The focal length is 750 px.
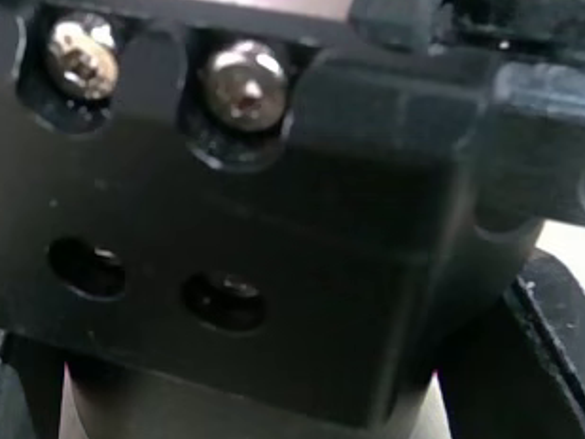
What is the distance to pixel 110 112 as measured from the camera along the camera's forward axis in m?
0.047

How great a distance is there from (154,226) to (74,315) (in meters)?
0.011

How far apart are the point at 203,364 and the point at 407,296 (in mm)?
16

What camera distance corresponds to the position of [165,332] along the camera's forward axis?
55mm

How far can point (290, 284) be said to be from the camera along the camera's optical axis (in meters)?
0.051

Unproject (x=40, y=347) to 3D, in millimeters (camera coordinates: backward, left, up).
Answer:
(-72, 25, -13)

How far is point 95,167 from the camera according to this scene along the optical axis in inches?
1.92

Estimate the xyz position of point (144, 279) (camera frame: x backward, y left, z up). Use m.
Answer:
(-0.053, 0.011, -0.004)

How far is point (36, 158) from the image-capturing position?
49mm

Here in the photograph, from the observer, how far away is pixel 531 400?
2.71 inches

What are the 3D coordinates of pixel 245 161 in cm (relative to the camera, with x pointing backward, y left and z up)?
(-4.8, 0.3, 0.4)

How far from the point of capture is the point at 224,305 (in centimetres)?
5.5

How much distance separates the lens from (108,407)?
2.97 inches

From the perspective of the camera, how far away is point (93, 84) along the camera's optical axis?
0.049 metres
